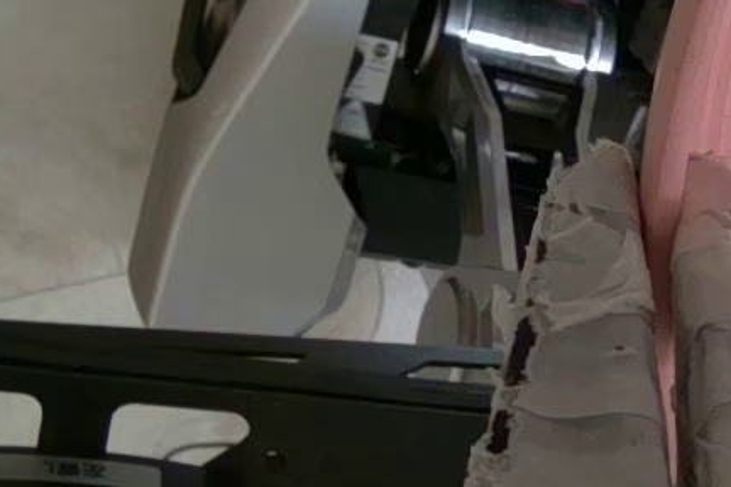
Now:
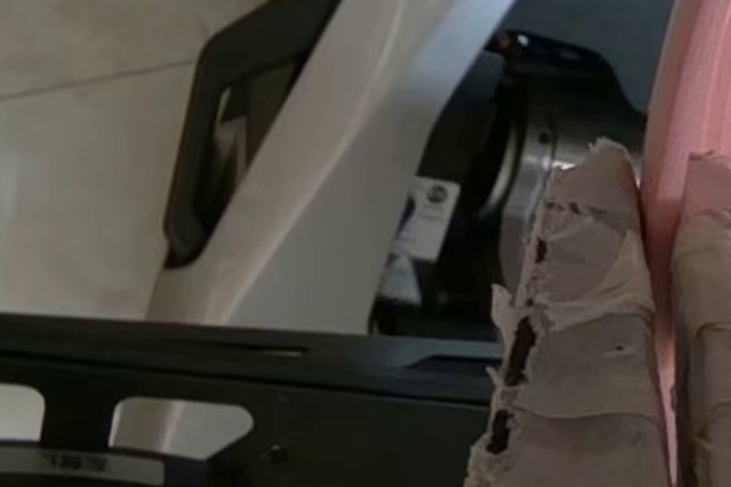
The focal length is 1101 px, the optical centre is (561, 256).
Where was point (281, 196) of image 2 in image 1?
[260, 43]
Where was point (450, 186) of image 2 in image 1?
[391, 44]
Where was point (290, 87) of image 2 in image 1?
out of view
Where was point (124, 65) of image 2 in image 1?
out of view
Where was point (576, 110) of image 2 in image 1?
out of view
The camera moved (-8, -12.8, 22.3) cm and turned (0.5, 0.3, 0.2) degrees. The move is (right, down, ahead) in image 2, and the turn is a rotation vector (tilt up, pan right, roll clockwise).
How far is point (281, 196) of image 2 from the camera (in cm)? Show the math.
In image 1: (260, 43)
Lens distortion: small
With the camera's turn undone = (260, 43) rotated by (-0.5, -0.3, -0.2) degrees = (254, 54)
Shift in y = 54 - 196 = -142 px
Pixels from centre = 54 - 256 = -202 px
Depth = (focal length * move down - pixels from centre * move ahead) / shift = (1101 * (-12.8) - (-202) * 22.3) / (-142) = (-14092.8 - (-4504.6)) / (-142) = -9588.2 / (-142) = 67.5 cm
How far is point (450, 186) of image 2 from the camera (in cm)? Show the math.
In image 1: (391, 44)
Lens distortion: small
With the camera's turn undone = (391, 44) rotated by (-0.5, -0.3, -0.2) degrees = (385, 54)
Shift in y = 54 - 186 = -132 px
Pixels from centre = 54 - 256 = -202 px
Depth = (focal length * move down - pixels from centre * move ahead) / shift = (1101 * (-12.8) - (-202) * 22.3) / (-132) = (-14092.8 - (-4504.6)) / (-132) = -9588.2 / (-132) = 72.6 cm
